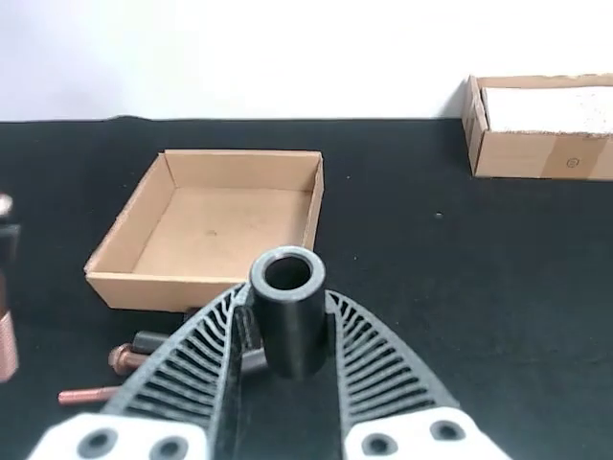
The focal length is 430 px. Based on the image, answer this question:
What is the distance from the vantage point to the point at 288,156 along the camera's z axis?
410 mm

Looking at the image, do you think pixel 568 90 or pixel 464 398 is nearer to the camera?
pixel 464 398

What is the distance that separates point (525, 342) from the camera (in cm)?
29.6

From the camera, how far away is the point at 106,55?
0.469 meters

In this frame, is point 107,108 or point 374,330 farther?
point 107,108

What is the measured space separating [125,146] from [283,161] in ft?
0.733

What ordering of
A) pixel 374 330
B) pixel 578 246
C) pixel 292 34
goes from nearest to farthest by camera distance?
pixel 374 330 → pixel 578 246 → pixel 292 34

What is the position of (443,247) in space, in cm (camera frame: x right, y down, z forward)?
(11.9, 2.1, 36.6)

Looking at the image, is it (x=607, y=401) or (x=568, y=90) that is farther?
(x=568, y=90)

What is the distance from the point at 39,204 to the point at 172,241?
0.637 ft

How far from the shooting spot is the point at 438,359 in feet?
0.966

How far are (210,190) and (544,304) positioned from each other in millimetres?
310

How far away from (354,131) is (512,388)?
0.316 m

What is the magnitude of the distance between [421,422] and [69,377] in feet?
1.036

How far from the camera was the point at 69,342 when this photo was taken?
0.341 m

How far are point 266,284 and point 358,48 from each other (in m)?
0.383

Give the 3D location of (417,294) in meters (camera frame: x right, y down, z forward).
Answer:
(0.088, 0.055, 0.335)

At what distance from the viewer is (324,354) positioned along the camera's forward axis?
0.422 feet

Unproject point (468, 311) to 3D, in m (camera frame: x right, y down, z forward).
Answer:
(0.122, 0.065, 0.319)

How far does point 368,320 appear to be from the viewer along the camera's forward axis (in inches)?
4.39

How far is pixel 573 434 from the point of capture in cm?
25.0

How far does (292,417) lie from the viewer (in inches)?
10.91

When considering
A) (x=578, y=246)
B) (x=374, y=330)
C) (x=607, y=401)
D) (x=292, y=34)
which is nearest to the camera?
(x=374, y=330)
